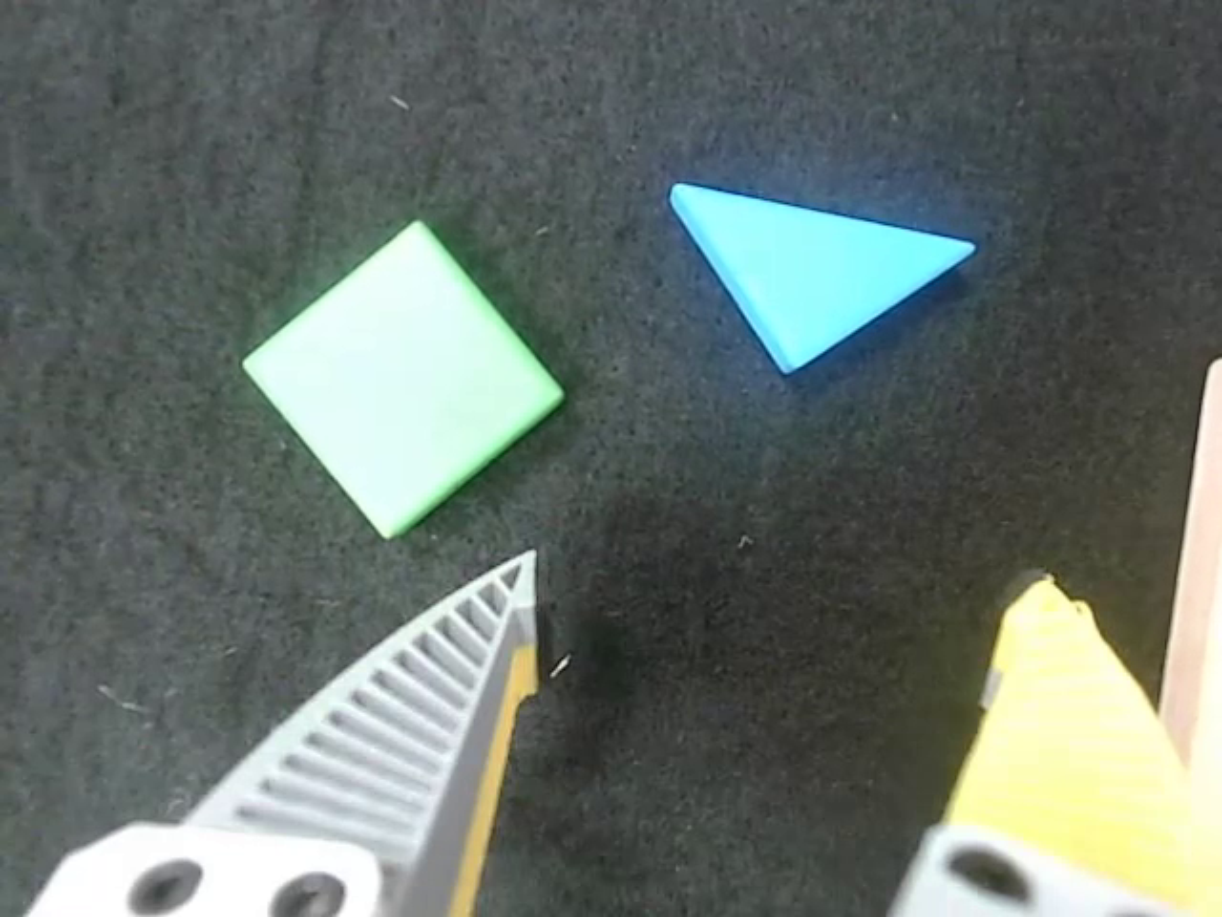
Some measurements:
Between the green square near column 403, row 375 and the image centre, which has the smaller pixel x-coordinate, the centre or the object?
the object

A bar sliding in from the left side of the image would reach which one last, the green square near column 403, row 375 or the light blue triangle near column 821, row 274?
the light blue triangle

